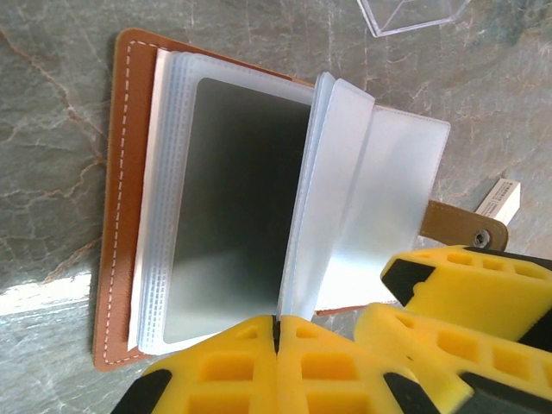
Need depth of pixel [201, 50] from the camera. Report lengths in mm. 101 millimeters
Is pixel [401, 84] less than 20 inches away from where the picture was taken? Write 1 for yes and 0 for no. 1
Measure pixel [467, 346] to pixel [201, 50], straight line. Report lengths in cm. 12 centimeters
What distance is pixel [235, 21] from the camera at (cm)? 11 centimeters
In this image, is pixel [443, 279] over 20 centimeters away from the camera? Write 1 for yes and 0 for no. 0
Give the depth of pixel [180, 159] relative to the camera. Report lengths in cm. 10 centimeters
